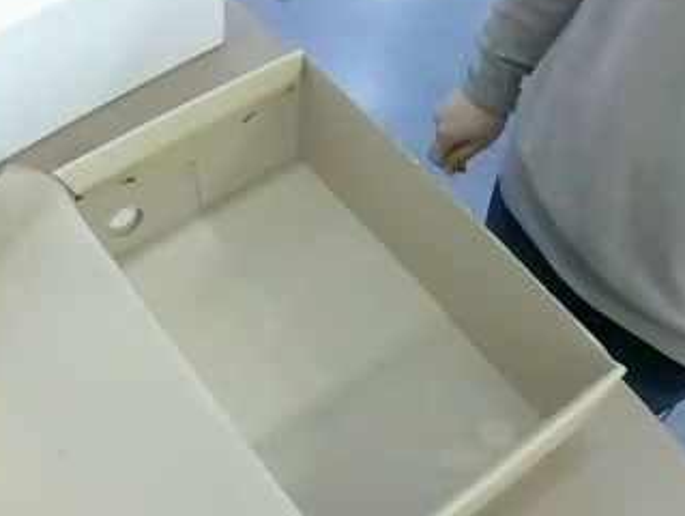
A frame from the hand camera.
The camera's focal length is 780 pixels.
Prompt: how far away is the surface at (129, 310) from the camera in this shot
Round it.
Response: 18 inches, roughly.

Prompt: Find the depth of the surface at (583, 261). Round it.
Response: 28 inches or so.

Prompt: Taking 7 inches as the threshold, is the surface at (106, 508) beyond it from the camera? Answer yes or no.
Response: Yes.

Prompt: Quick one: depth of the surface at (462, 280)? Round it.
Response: I'd say 22 inches.

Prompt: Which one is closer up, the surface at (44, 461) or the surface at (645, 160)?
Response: It's the surface at (44, 461).

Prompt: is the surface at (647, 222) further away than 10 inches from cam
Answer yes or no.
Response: Yes.

